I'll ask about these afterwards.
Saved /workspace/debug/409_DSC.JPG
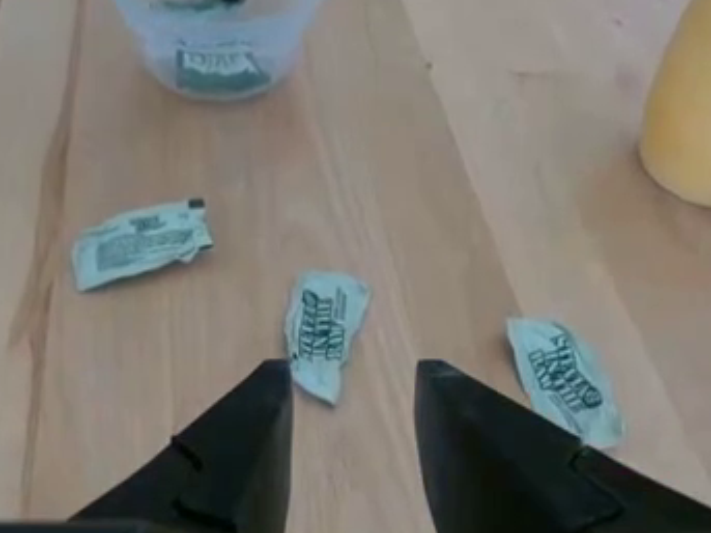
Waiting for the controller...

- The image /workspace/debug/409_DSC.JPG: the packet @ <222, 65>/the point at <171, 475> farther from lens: the packet @ <222, 65>
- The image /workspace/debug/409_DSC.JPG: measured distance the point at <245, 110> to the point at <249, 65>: 0.02 meters
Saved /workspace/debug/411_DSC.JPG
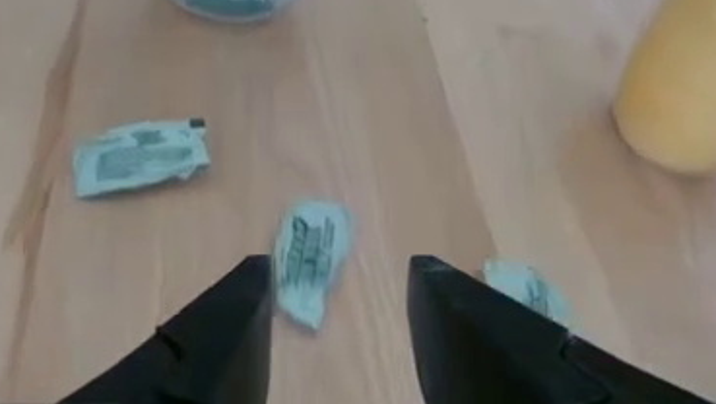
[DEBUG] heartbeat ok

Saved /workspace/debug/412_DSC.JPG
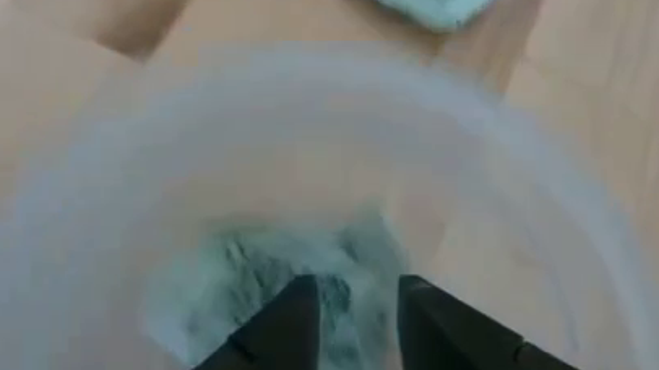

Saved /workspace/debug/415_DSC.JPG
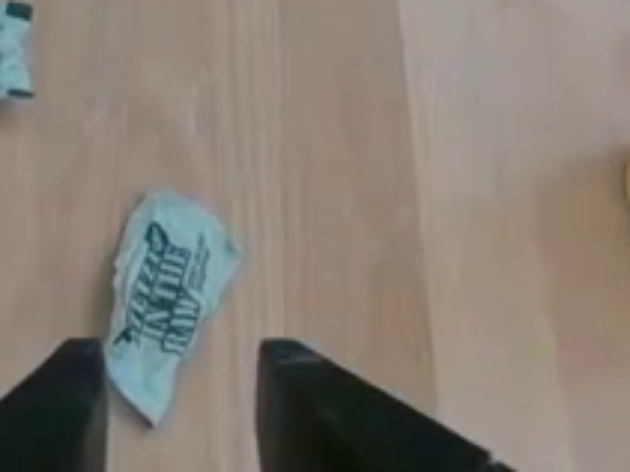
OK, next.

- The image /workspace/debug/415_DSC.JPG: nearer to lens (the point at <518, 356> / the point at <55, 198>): the point at <55, 198>
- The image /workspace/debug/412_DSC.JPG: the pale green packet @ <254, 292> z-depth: 0.13 meters
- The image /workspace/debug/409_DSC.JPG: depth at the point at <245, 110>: 0.33 meters
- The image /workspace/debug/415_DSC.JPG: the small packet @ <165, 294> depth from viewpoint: 0.22 meters
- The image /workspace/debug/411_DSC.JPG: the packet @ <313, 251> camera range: 0.25 meters
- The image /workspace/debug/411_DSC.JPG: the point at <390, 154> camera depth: 0.30 meters
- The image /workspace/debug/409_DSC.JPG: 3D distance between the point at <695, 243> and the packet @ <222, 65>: 0.24 meters
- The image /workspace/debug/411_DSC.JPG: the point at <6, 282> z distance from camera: 0.21 meters
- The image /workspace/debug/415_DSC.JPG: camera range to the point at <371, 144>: 0.29 meters
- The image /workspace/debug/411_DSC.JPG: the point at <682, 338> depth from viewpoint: 0.28 meters
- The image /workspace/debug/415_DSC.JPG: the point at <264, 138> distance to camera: 0.27 meters
